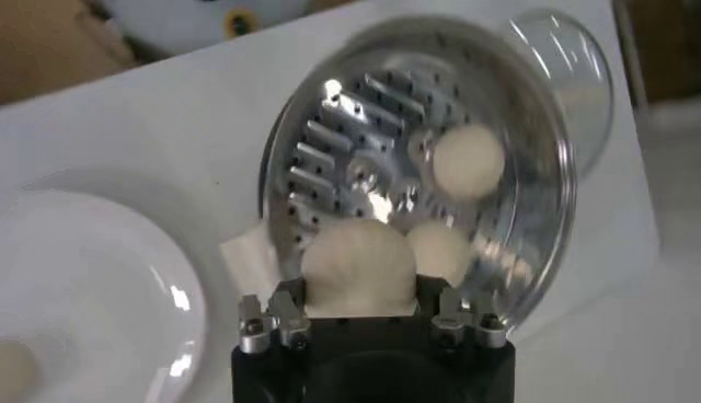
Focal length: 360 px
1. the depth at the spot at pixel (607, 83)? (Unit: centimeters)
61.7 centimetres
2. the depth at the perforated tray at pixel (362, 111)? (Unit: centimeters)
35.8 centimetres
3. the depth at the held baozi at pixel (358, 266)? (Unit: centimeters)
22.4 centimetres
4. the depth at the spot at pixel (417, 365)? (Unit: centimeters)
12.9 centimetres
